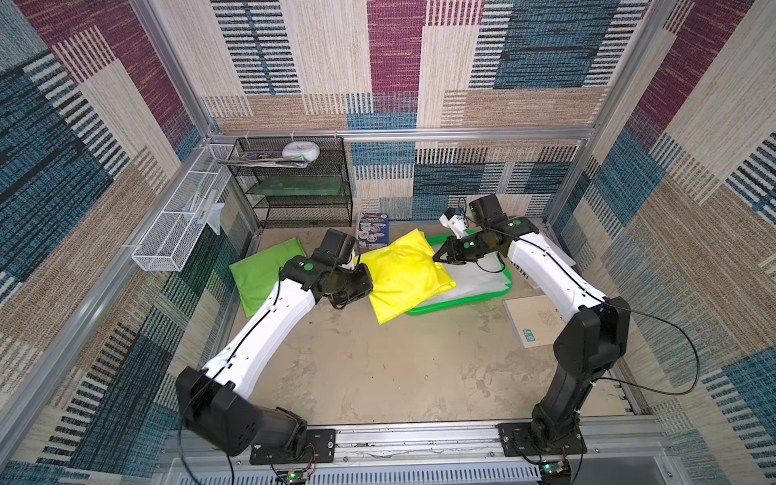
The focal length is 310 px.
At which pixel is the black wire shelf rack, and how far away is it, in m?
(294, 182), 1.080 m
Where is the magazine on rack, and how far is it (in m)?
(256, 158), 0.939 m
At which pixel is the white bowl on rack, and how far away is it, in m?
(308, 151), 0.901 m
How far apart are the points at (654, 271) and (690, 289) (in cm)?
10.4
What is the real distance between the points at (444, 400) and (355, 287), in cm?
41.2
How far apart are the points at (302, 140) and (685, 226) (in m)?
1.010
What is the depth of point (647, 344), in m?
0.802
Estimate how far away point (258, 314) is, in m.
0.475
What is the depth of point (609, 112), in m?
0.898
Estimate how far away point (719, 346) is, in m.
0.624
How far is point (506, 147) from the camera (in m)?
1.028
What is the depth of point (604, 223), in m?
0.958
